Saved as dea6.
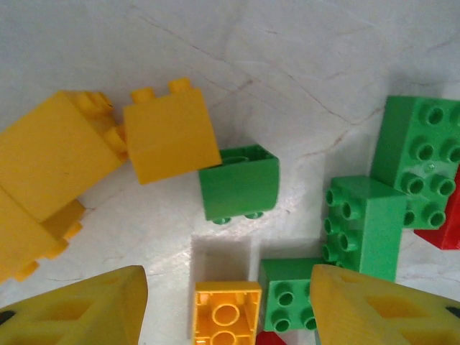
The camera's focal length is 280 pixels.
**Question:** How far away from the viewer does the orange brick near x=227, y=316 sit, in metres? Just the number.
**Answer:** 0.138

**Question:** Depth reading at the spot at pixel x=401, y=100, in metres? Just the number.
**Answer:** 0.130

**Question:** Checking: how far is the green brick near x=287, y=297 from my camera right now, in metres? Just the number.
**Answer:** 0.141

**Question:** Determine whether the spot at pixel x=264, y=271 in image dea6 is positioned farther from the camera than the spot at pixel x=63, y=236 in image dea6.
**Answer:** Yes

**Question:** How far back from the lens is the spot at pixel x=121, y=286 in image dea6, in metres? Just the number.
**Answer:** 0.074

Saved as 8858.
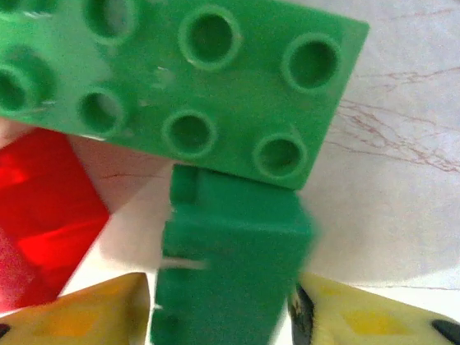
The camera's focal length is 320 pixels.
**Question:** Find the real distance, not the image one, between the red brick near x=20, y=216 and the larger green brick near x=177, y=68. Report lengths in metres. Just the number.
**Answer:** 0.046

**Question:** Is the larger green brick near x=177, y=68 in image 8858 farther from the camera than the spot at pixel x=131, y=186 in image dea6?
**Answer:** No

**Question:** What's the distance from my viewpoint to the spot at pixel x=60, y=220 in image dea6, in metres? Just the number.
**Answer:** 0.114

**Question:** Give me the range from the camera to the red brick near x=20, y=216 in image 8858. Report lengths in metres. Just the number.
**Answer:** 0.065

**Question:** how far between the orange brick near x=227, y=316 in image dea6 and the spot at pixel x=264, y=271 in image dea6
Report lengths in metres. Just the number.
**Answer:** 0.029

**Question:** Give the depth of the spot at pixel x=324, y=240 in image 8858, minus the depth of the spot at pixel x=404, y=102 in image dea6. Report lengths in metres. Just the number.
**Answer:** -0.036

